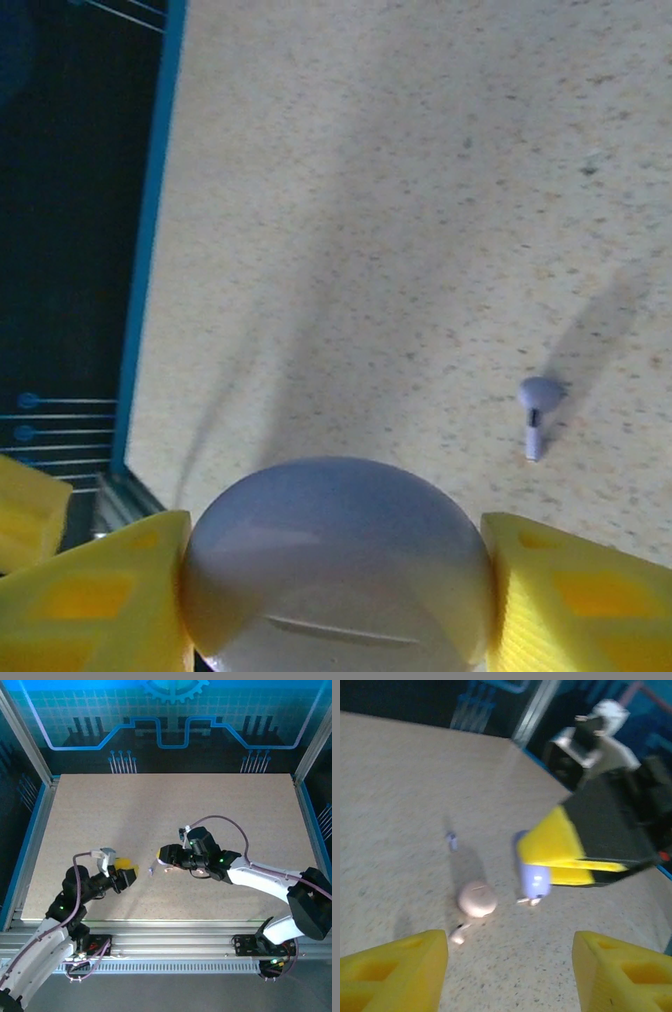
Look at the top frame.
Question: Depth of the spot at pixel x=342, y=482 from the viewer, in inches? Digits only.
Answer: 3.0

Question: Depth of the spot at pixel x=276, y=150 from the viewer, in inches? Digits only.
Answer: 15.4

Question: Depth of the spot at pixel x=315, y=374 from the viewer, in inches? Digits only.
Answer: 13.2

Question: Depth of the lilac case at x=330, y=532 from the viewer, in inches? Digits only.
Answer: 2.8

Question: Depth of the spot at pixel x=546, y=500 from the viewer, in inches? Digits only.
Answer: 8.4

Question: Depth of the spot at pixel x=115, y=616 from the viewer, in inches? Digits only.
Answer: 2.4

